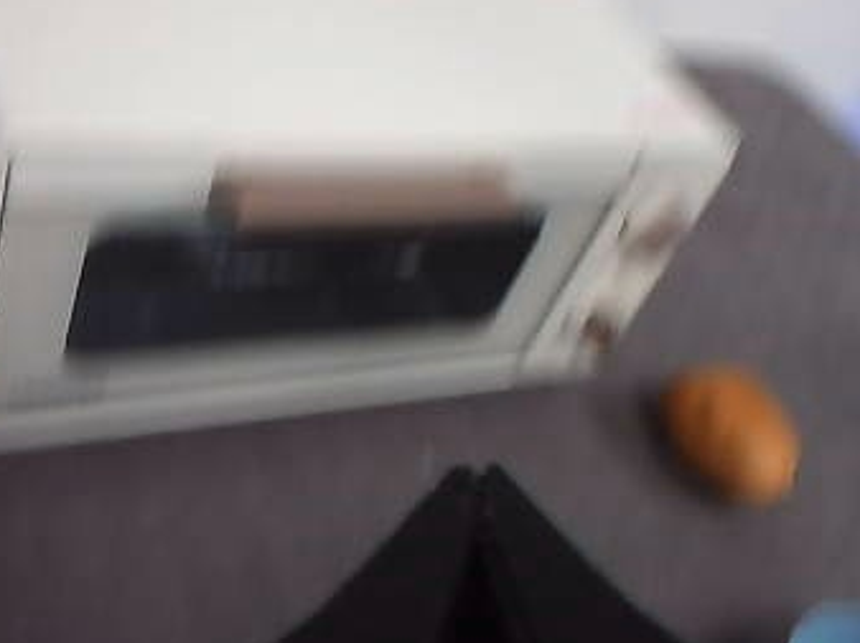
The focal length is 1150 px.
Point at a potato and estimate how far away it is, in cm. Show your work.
Position in the image: (731, 435)
Opposite edges: (674, 377), (789, 492)
Apparent span = √((789 - 674)² + (492 - 377)²) = 163 px
Real span ≈ 9.3 cm
Depth = focal length × real span / apparent span = 1150 × 9.3 / 163 = 65.6 cm
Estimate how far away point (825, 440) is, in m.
0.768
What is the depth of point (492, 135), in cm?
50.3
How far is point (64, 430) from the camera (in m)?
0.546
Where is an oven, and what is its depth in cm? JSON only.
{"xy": [276, 184], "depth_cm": 45.2}
